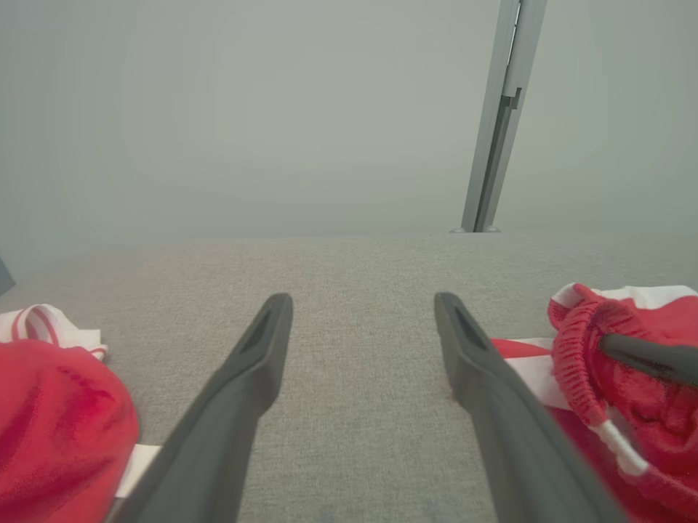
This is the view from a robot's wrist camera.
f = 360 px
Input: How far from the camera would you say point column 584, row 222 is?
Output: 0.728 metres.
Input: What's the camera depth reading for point column 521, row 46?
Output: 0.577 metres.
Input: Which is farther out, point column 450, row 152 or point column 520, row 431?
Output: Point column 450, row 152.
Input: How far away does point column 209, row 101 sit from the point where this was shot?
Output: 0.593 metres.
Input: Estimate how far from the lens point column 36, row 137 is.
Output: 0.605 metres.
Input: How far away does point column 202, row 224 sit from the point where this was shot?
Output: 0.699 metres.
